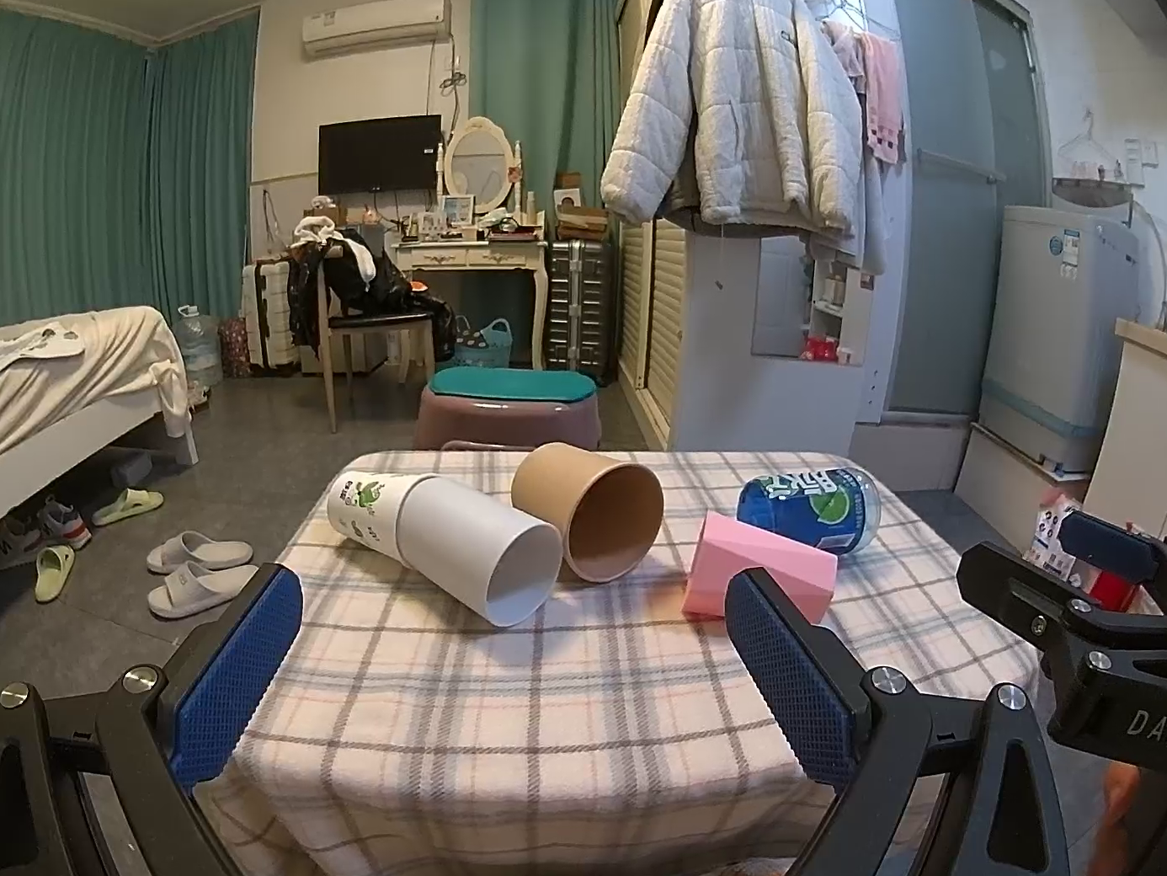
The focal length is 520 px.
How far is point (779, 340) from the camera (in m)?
1.344
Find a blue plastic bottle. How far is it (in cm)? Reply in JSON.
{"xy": [828, 509], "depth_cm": 33.6}
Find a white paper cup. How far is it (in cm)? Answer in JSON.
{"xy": [496, 558], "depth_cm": 28.8}
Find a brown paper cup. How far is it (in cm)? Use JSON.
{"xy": [599, 528], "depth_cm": 40.0}
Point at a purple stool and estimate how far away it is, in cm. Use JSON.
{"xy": [500, 406], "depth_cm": 88.2}
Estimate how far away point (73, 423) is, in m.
1.064
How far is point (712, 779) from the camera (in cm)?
19.8
